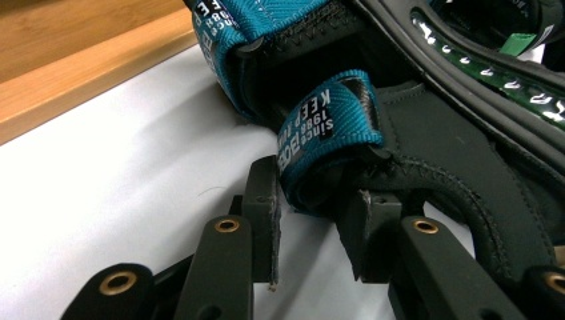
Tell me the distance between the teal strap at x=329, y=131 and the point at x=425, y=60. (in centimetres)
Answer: 3.9 centimetres
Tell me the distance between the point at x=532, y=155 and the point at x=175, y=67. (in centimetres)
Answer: 15.8 centimetres
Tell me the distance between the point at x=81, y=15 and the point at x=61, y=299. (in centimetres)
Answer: 14.6 centimetres
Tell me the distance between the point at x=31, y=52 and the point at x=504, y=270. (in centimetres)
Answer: 19.8 centimetres
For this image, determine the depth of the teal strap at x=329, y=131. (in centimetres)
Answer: 6.3 centimetres
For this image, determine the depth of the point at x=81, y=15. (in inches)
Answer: 6.2 inches
